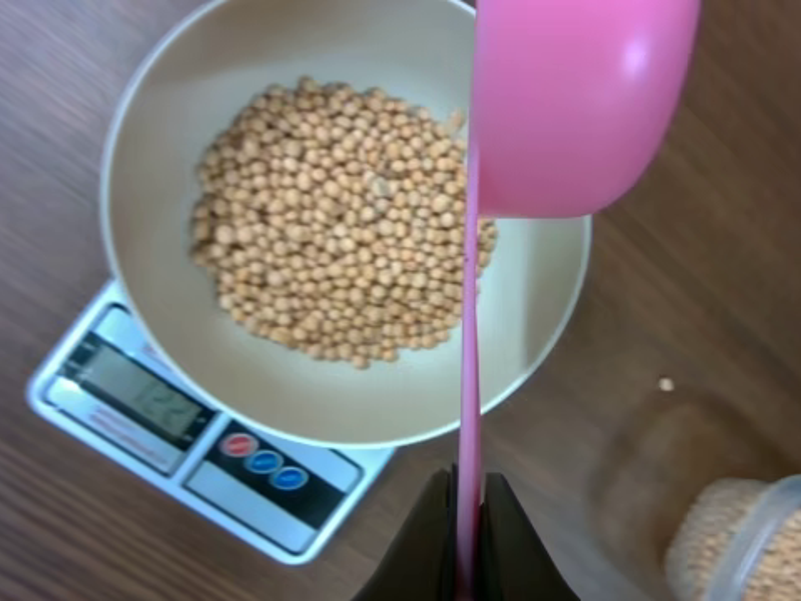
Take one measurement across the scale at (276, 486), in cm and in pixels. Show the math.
True span ≈ 15.4 cm
Edges: (61, 340), (349, 513)
Apparent span = √((349 − 61)² + (513 − 340)²) = 336 px
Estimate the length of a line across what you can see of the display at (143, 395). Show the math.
True span ≈ 5.1 cm
Edges: (91, 360), (189, 425)
Apparent span = √((189 − 91)² + (425 − 360)²) = 118 px
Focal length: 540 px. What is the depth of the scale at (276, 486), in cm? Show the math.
Distance = focal length × true span / apparent span = 540 × 15.4 / 336 = 24.8 cm
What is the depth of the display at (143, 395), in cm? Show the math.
Distance = focal length × true span / apparent span = 540 × 5.1 / 118 = 23.3 cm
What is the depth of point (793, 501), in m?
0.269
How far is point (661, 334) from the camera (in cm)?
33.2
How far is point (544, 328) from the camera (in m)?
0.211
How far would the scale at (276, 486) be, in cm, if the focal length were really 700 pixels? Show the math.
Distance = focal length × true span / apparent span = 700 × 15.4 / 336 = 32.1 cm
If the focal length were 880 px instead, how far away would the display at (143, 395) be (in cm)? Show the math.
Distance = focal length × true span / apparent span = 880 × 5.1 / 118 = 38.0 cm
